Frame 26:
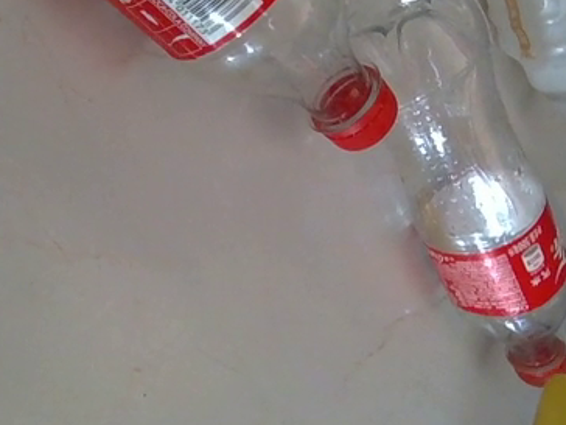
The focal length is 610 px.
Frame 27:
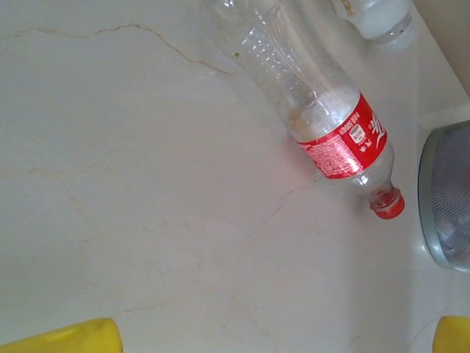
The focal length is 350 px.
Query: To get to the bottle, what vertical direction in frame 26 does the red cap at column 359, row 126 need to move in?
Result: down
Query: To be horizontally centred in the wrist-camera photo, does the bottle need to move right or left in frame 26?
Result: left
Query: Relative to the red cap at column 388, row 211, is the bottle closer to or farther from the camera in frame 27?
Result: closer
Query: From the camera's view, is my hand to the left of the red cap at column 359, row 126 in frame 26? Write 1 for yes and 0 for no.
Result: 1
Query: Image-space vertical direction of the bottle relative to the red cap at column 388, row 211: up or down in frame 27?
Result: up
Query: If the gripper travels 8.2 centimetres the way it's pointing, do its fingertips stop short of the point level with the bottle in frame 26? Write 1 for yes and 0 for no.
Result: 1
